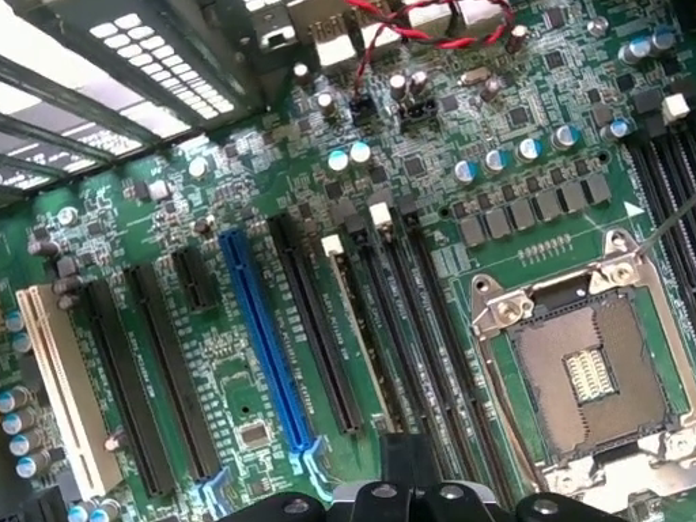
closer: the surface at (16, 90) or the surface at (302, 176) - the surface at (16, 90)
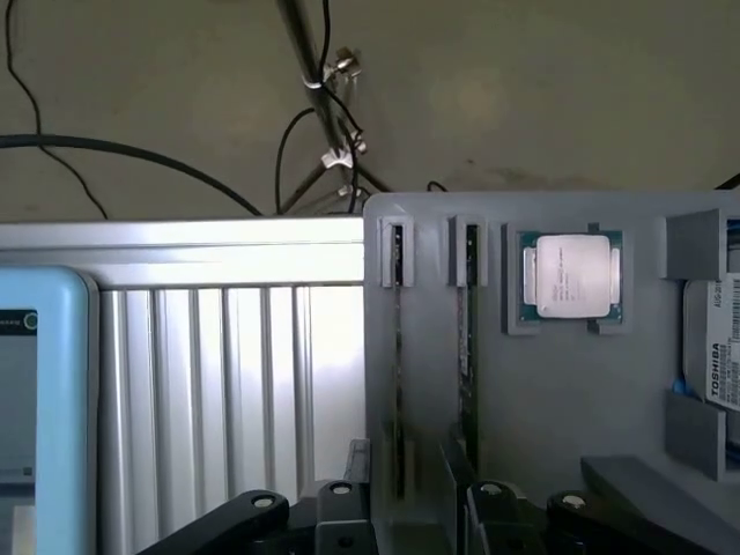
closer: the surface at (665, 452) or the surface at (370, 46) - the surface at (665, 452)
